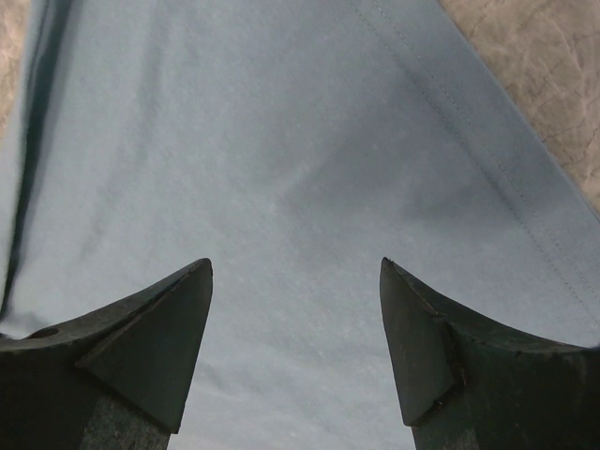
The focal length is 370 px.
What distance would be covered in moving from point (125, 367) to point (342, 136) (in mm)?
124

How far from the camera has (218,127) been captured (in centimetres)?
18.0

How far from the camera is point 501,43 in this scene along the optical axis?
0.14 metres

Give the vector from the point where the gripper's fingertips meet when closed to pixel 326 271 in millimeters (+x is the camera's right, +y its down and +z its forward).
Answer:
(15, 7, 44)

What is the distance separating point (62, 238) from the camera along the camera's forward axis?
0.24 metres

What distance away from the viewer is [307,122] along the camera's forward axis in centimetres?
16.8

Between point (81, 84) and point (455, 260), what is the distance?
0.689 feet

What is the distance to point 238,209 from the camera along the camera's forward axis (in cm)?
19.4

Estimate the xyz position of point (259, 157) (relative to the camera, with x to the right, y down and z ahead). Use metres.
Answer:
(-0.024, -0.032, 0.180)

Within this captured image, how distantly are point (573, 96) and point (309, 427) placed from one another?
0.23 m

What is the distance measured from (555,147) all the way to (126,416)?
16.9 centimetres

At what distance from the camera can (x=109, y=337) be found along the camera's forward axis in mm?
74

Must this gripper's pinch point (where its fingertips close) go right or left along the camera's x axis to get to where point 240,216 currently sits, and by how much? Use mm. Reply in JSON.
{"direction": "left", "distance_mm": 30}

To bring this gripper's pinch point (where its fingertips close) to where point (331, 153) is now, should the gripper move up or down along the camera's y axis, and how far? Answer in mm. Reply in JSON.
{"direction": "up", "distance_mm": 51}

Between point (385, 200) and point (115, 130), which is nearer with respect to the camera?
point (385, 200)

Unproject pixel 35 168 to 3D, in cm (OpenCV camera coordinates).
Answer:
(-16.6, -3.3, 22.2)

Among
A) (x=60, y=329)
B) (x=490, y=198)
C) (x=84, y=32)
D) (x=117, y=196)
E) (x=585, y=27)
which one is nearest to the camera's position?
(x=60, y=329)

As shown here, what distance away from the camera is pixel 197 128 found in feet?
0.60

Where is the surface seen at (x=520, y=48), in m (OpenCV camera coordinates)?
(0.079, -0.065, 0.136)

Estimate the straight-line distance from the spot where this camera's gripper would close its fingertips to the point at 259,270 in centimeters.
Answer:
6.0

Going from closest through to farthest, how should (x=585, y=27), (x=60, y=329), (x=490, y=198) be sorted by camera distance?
(x=60, y=329) → (x=585, y=27) → (x=490, y=198)

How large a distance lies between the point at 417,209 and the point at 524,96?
61mm

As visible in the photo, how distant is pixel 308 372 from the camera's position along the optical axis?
8.73 inches

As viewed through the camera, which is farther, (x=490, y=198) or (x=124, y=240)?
(x=124, y=240)

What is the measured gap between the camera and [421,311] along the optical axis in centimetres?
9.3

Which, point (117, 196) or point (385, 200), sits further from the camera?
point (117, 196)

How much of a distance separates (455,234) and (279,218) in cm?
8.5
